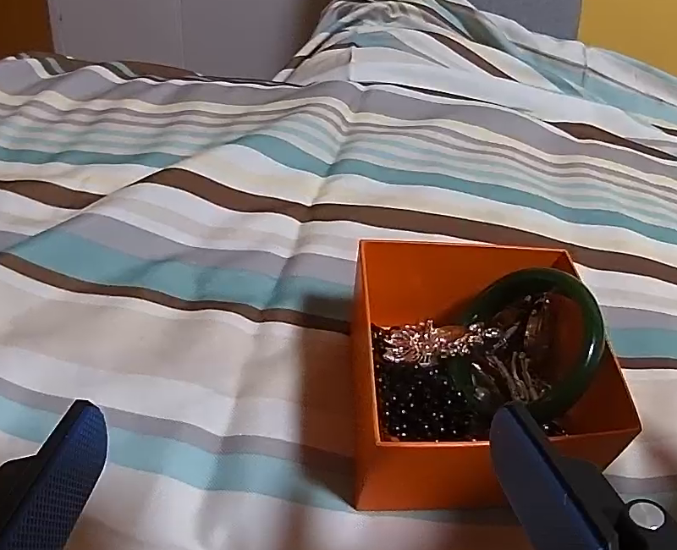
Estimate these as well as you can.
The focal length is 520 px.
Give me the depth of point column 419, row 102. Tell me briefly. Depth: 0.446 m.
Point column 671, row 23 vs point column 424, row 57: how much deeper into the scene is the first? Tell me briefly. Approximately 0.209 m.
Along the viewing direction, how far away is point column 454, row 350? Tell me briefly. It's roughly 0.215 m from the lens.
Which sits further from the lens, point column 60, row 146 or point column 140, row 302? Tell me briefly. Probably point column 60, row 146.
